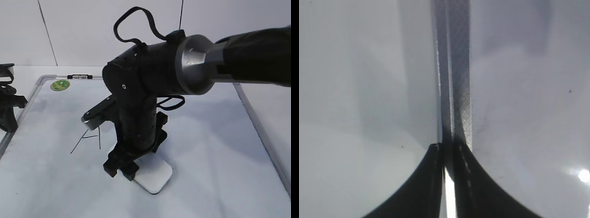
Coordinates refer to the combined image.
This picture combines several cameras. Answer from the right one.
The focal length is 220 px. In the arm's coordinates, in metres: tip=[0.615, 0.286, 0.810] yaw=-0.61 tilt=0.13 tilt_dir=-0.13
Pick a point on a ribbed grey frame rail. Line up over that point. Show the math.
Ribbed grey frame rail: at (458, 91)
Where the gripper would land: (446, 151)
Error right in the picture ≈ 0.006 m
Error up in the picture ≈ 0.036 m
Picture right, in the arm's axes = (cos(yaw), sin(yaw)) = (cos(-0.61), sin(-0.61)) = (0.820, -0.573)
Picture up, in the arm's axes = (-sin(yaw), cos(yaw)) = (0.573, 0.820)
Move = error right * picture right + error up * picture up = 0.006 * (0.820, -0.573) + 0.036 * (0.573, 0.820) = (0.026, 0.026) m
Goal = tip + move = (0.615, 0.286) + (0.026, 0.026) = (0.641, 0.312) m
Distance to move = sqrt(0.026^2 + 0.026^2) = 0.037 m
Lined up already (within 0.02 m)? 0.037 >= 0.02, so no
